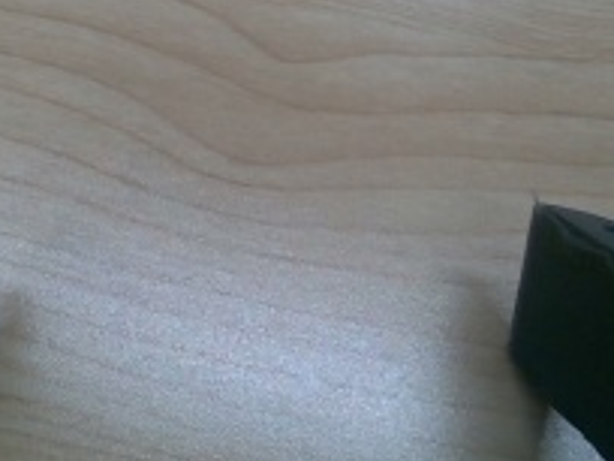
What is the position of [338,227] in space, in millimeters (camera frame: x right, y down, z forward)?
(5, -1, 114)

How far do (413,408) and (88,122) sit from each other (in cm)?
7.4

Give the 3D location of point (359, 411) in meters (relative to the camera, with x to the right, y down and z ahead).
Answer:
(0.007, 0.027, 0.102)

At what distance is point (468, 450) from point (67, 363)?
61 millimetres

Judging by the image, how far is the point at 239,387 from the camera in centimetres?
10.0

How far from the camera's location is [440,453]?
0.102 meters

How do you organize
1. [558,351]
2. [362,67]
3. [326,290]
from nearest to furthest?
[558,351]
[326,290]
[362,67]

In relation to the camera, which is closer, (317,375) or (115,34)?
(317,375)

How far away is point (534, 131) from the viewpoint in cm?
12.9

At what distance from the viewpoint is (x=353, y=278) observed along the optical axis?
111 mm

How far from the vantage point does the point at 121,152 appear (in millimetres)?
114

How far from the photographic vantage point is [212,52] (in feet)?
0.414

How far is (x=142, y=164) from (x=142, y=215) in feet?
0.033

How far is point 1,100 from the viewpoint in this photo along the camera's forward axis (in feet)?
0.376

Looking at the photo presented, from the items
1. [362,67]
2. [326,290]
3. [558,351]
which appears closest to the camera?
[558,351]

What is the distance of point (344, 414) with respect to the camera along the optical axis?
0.101 meters

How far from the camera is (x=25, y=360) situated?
0.316 feet

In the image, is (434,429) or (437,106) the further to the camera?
(437,106)

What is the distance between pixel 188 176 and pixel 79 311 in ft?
0.099

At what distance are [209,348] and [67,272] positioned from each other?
0.086 feet

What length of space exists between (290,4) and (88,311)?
2.95 inches

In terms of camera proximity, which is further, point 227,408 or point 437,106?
point 437,106

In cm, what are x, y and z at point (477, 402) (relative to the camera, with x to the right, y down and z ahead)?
(2.5, 2.6, 10.6)
